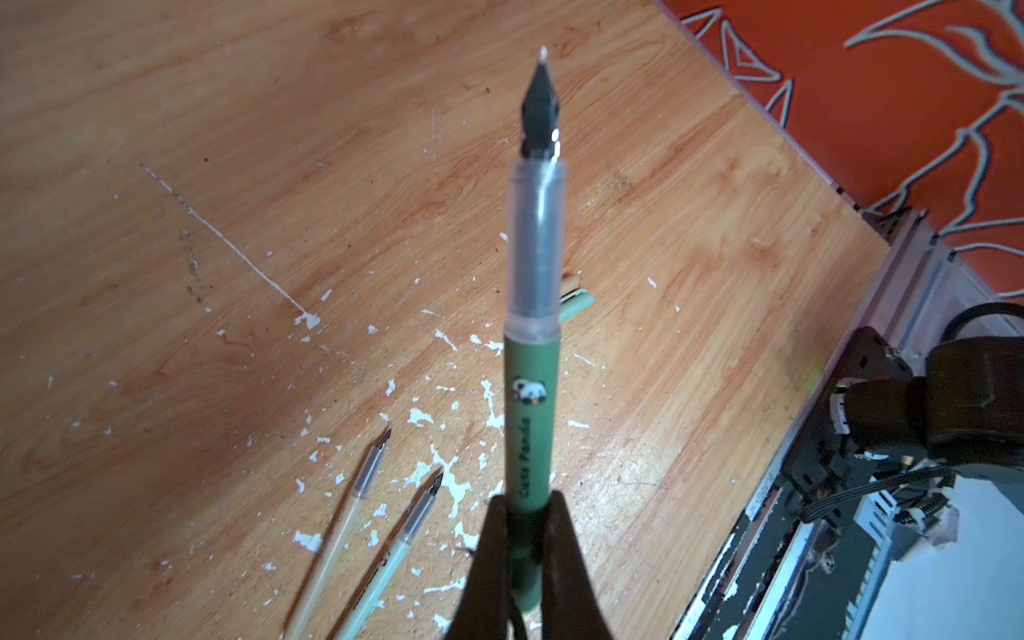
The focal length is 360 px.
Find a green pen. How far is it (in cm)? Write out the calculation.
Position in the image: (531, 325)
Edges: (504, 328), (560, 330)
Size in pixels = √((560 − 504)² + (330 − 328)²) = 56 px
Physical size ≈ 1.1 cm
Distance from the camera = focal length × physical size ÷ size in pixels = 360 × 1.1 ÷ 56 = 7.1 cm
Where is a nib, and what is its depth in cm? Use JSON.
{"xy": [542, 101], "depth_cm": 5.9}
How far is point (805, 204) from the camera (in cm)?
43.1
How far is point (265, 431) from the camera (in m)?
0.247
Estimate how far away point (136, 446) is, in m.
0.229
